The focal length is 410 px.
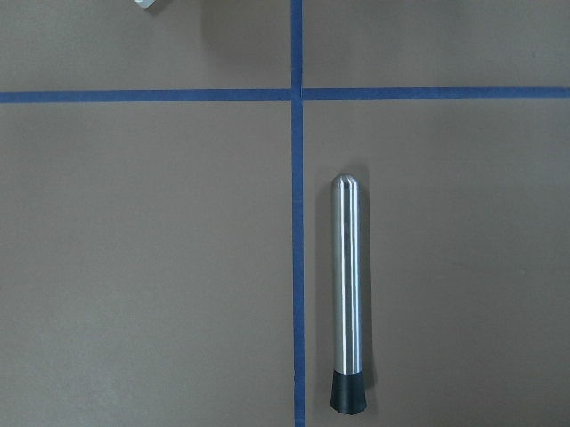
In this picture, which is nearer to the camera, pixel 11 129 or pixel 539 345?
pixel 11 129

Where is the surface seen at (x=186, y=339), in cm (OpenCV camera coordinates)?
(-9.1, 11.4, 38.2)

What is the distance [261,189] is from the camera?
0.370 meters

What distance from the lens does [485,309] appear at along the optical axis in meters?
0.383

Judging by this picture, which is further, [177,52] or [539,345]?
[539,345]

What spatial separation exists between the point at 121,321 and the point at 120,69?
0.738ft

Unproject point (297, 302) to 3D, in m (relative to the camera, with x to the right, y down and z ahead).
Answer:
(0.011, 0.079, 0.379)

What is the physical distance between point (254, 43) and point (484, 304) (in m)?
0.315

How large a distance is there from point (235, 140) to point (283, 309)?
15.8 cm

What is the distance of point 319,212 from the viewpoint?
0.371m

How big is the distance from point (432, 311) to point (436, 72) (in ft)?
0.707

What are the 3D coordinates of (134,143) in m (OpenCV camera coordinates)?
(-0.133, -0.064, 0.365)

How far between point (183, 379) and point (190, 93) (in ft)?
0.855

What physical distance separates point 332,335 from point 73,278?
0.793ft

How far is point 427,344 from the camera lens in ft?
1.264

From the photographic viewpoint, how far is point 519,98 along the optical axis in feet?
1.199

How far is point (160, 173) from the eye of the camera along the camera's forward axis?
0.368m

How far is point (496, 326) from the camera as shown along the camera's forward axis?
38.4 cm

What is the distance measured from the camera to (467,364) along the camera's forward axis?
1.271 ft

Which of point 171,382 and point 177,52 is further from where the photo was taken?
point 171,382

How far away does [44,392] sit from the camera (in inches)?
15.17
